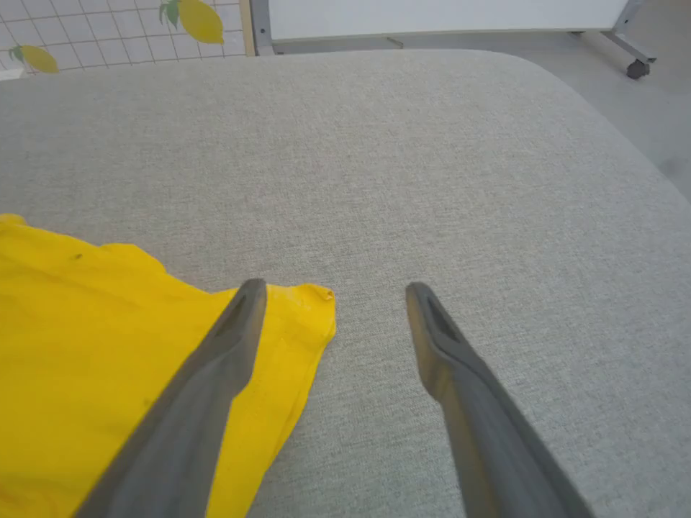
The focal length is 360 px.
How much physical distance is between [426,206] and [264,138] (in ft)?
0.401

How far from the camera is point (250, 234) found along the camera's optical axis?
19.6 cm

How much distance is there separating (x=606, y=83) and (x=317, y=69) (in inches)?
48.39

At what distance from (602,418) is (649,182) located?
207 millimetres

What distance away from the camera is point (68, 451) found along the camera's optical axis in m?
0.128

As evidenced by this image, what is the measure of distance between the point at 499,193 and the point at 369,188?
3.50 inches

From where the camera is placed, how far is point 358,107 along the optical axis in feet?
0.931

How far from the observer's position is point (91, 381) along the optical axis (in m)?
0.141

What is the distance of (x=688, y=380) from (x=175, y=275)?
10.65 inches

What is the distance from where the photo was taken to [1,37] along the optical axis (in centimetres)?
60.8

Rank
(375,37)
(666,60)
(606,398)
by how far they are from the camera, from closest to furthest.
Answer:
(606,398)
(375,37)
(666,60)

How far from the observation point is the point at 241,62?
0.319m

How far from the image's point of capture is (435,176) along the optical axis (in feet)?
0.799

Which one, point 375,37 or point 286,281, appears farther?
point 375,37

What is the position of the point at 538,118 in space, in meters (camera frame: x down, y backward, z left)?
(-0.121, -0.311, -0.165)

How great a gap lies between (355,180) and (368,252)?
59 millimetres

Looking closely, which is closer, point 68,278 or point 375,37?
point 68,278

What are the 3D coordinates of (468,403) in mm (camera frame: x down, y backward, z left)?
(28, -71, -24)

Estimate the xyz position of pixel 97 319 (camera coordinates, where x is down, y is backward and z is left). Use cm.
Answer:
(2.8, -15.4, 11.3)

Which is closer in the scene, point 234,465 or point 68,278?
point 234,465

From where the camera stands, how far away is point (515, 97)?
328 mm

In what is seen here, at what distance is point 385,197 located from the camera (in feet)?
0.742

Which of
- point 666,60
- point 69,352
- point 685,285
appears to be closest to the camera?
point 69,352
